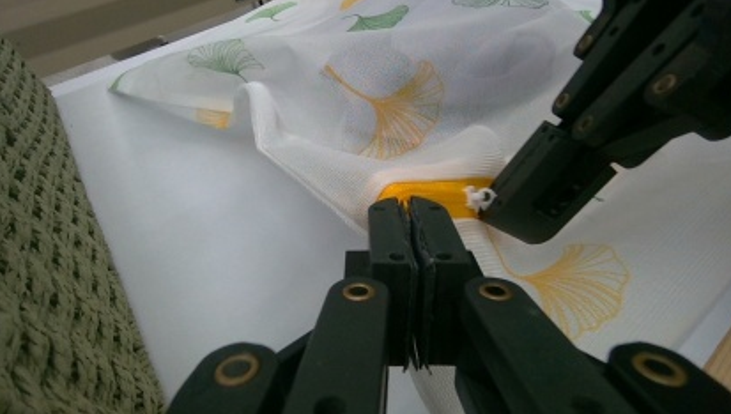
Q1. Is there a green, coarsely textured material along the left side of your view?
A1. Yes, a green, coarsely textured material is on the left.

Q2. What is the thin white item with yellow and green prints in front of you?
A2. A mesh-like fabric item

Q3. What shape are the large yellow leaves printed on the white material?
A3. Fan-shaped

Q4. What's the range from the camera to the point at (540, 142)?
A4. 128 mm

